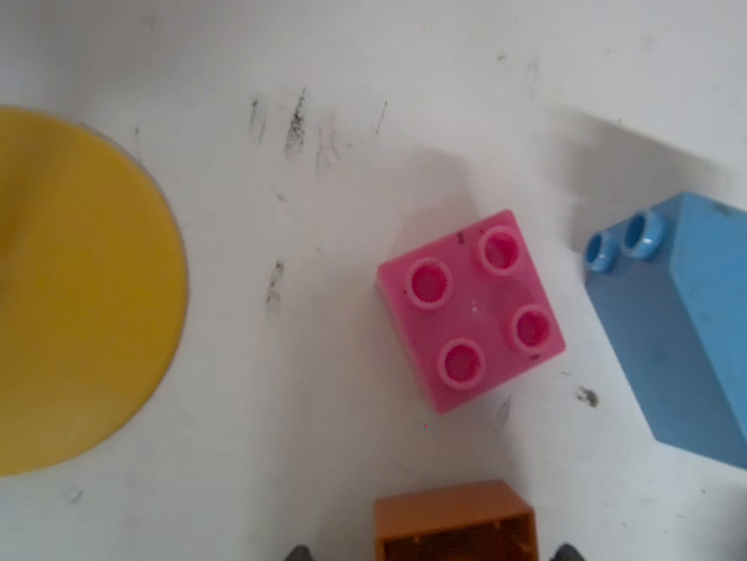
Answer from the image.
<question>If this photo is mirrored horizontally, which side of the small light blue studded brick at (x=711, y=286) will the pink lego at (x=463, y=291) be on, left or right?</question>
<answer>Right</answer>
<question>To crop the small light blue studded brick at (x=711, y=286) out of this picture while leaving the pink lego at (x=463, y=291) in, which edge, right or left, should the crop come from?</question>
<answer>Right</answer>
